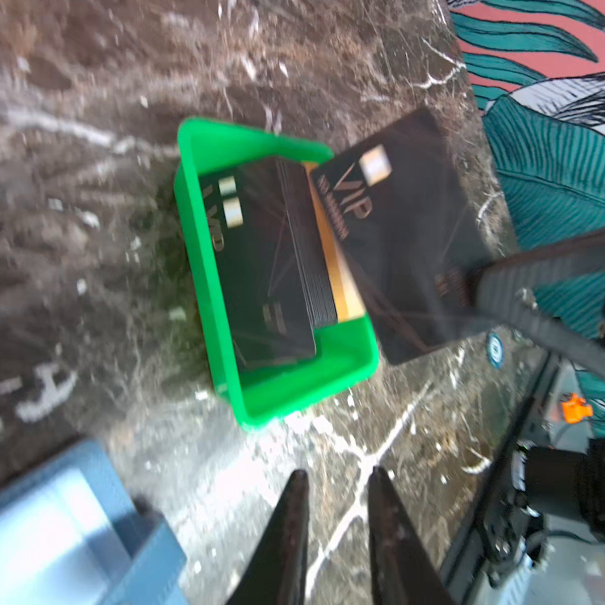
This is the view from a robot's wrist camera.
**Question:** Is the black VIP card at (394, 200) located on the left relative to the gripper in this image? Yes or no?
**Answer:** No.

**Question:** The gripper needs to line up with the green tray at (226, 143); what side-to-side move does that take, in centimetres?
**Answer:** Left by 5.1 centimetres.

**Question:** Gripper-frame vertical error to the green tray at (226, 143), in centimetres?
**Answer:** Up by 7.4 centimetres.

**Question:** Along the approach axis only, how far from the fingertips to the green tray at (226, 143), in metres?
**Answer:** ~0.116 metres.

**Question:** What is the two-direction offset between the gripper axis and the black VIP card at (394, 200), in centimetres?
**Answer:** Right by 2.5 centimetres; up by 5.8 centimetres.

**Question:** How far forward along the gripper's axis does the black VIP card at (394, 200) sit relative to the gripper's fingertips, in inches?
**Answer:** ~3.0 inches.

